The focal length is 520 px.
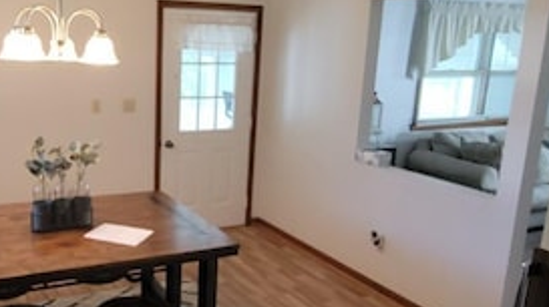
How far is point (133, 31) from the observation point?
4.13 metres

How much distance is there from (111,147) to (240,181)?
137 cm

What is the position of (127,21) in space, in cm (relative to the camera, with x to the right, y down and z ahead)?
(-120, -107, 408)

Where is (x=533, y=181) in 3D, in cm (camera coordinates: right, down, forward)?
(130, 15, 314)

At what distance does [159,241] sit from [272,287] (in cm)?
164

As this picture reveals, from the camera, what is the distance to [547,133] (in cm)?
603

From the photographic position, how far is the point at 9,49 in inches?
80.4

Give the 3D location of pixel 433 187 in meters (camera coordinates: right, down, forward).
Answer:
(0.93, 0.21, 3.57)

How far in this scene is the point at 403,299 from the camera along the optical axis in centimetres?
378

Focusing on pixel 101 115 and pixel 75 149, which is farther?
pixel 101 115

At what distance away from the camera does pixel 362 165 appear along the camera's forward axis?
13.2 ft

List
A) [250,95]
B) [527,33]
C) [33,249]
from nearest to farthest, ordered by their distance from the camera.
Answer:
[33,249] → [527,33] → [250,95]

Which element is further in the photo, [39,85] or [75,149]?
[39,85]

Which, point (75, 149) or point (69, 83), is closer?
point (75, 149)

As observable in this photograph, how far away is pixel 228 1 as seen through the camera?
4.59 metres

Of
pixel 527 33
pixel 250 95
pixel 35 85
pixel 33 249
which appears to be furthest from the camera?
pixel 250 95

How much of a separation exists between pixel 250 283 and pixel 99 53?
2221 millimetres

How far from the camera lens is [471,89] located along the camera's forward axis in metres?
5.79

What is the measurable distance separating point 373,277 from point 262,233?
1229mm

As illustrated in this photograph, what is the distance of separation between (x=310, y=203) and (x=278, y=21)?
161 centimetres

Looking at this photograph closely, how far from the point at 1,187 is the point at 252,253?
2115 millimetres

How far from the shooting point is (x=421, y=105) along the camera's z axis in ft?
17.6

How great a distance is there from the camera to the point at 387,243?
3885 mm
